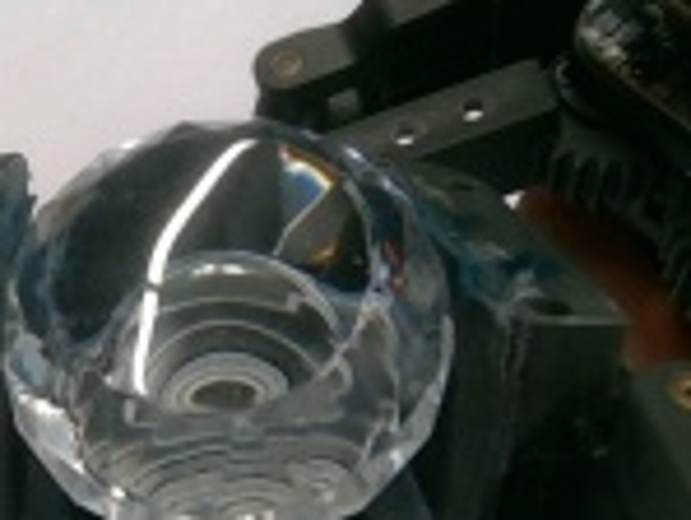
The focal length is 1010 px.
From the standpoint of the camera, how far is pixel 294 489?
0.295ft

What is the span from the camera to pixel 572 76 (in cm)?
15.5

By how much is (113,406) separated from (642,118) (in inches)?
3.57

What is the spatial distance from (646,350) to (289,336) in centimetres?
8.3

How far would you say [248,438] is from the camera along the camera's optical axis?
3.53 inches

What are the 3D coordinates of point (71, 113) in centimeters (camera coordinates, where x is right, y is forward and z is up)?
(-8.9, 31.8, 4.8)

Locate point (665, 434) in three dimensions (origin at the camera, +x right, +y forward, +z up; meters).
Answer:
(0.023, 0.078, -0.013)

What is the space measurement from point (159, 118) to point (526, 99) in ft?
0.631

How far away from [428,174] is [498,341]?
0.032 meters

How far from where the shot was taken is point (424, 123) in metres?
0.156

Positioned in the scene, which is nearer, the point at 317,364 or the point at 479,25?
the point at 317,364

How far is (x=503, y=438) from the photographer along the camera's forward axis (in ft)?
0.290

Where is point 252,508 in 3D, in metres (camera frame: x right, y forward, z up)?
(-0.008, 0.088, -0.022)

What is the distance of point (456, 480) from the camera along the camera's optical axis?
3.76 inches

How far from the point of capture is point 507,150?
158 millimetres

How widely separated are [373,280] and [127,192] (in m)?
0.025

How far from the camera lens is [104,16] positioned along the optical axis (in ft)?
1.184

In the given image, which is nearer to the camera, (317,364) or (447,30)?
(317,364)

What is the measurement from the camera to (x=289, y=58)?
0.531ft

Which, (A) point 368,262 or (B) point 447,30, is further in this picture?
(B) point 447,30
